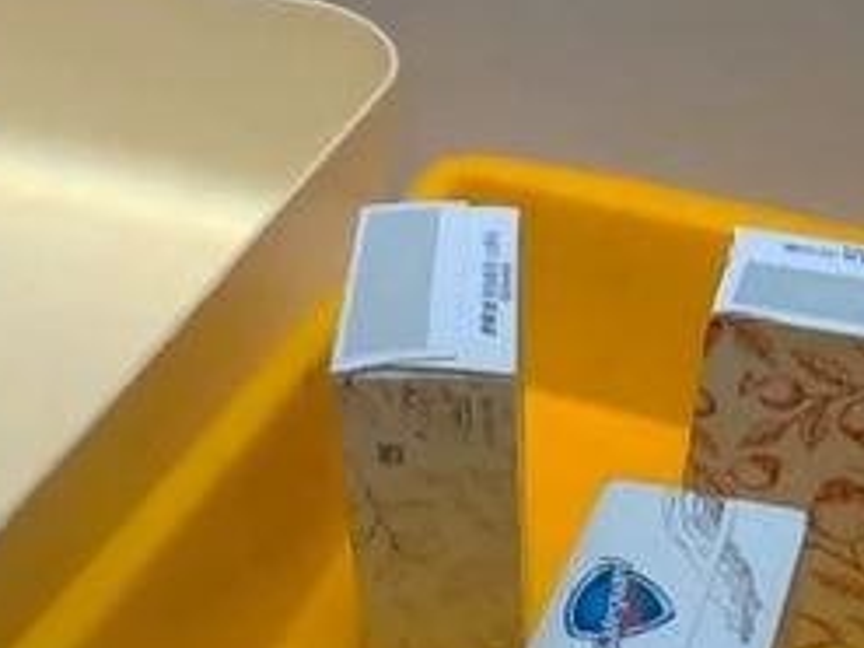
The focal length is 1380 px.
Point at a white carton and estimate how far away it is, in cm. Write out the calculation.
Position in the image: (428, 327)
Edge pixels: (345, 458), (520, 456)
Size in the image = sqrt((520 - 345)**2 + (458 - 456)**2) = 175 px
Physical size ~ 3.4 cm
Depth = focal length * physical size / size in the image = 1380 * 3.4 / 175 = 26.8 cm
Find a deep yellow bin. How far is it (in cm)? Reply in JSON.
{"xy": [218, 593], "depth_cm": 29.4}
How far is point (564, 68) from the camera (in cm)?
44.2
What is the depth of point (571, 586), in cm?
21.3
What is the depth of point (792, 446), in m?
0.288
